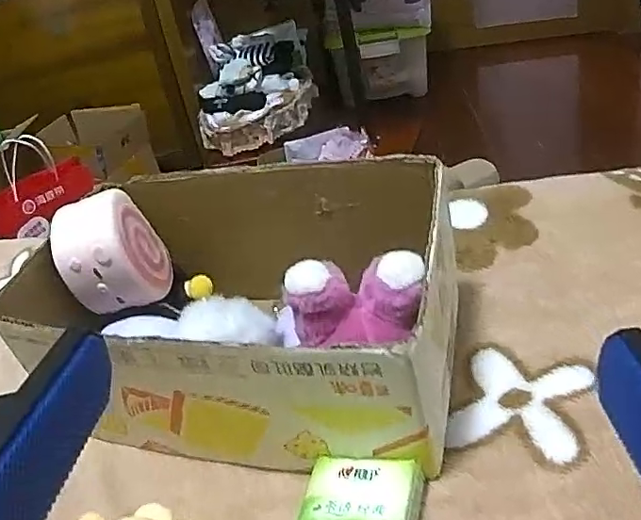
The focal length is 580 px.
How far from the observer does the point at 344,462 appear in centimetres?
27.8

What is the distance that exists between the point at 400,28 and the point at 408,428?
1.409 metres

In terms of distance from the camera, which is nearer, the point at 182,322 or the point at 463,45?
the point at 182,322

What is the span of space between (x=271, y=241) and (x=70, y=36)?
1.311 meters

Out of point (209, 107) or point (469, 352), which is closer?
point (469, 352)

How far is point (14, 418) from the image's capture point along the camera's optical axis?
0.082m

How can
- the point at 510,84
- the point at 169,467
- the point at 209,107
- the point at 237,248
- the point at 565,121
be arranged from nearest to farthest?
the point at 169,467, the point at 237,248, the point at 209,107, the point at 565,121, the point at 510,84

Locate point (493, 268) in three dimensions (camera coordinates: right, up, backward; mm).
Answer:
(120, -8, -395)

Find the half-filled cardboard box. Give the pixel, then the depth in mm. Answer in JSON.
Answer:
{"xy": [264, 389], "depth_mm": 257}

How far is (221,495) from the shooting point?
0.306 m

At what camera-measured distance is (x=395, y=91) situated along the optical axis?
1.616 metres

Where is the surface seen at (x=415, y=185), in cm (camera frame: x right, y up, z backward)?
(5.5, 4.3, -33.5)

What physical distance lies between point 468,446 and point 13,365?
0.345 m

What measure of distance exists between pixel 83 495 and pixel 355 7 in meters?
1.168

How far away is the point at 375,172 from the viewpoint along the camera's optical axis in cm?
33.7

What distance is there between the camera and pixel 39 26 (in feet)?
4.482

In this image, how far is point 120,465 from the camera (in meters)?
0.332

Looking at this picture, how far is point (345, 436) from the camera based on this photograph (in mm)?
270
